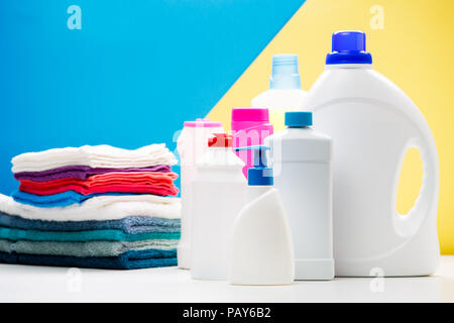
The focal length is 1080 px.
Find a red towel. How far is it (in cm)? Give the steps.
Location: (108, 184)
Opposite edges: (19, 186), (173, 182)
Size in pixels = √((173 − 19)² + (186 − 182)²) = 154 px
Actual size ≈ 21.4 cm
Distance = focal length × actual size / size in pixels = 1080 × 21.4 / 154 = 150.1 cm
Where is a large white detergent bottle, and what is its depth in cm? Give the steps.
Location: (374, 167)
Opposite edges: (346, 31), (396, 274)
Size in pixels = √((396 − 346)² + (274 − 31)²) = 248 px
Actual size ≈ 30.4 cm
Distance = focal length × actual size / size in pixels = 1080 × 30.4 / 248 = 132.4 cm
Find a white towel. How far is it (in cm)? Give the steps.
Location: (94, 157)
Opposite edges: (11, 162), (173, 153)
Size in pixels = √((173 − 11)² + (162 − 153)²) = 162 px
Actual size ≈ 22.5 cm
Distance = focal length × actual size / size in pixels = 1080 × 22.5 / 162 = 150.0 cm
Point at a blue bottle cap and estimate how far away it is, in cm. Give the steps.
Location: (348, 48)
Opposite edges: (327, 55), (365, 47)
Size in pixels = √((365 − 327)² + (55 − 47)²) = 39 px
Actual size ≈ 4.9 cm
Distance = focal length × actual size / size in pixels = 1080 × 4.9 / 39 = 135.7 cm
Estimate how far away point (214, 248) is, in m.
1.29
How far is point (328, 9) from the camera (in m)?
1.76
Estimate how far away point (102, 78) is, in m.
1.82
